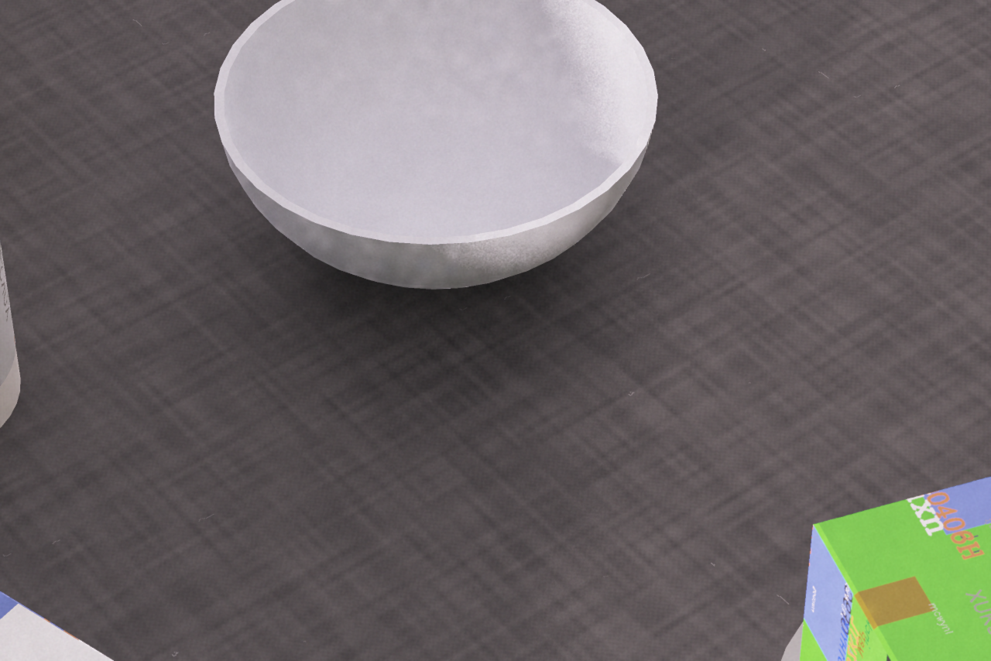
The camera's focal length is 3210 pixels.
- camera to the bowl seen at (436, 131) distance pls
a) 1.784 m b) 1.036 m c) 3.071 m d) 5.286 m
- b
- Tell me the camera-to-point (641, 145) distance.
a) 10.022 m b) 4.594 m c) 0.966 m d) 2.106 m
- c
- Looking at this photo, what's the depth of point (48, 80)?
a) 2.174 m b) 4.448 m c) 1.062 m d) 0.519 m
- c
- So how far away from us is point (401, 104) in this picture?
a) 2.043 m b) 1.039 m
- b
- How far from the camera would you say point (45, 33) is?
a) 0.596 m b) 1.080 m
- b
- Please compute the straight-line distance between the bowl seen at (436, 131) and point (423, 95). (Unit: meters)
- 0.013 m
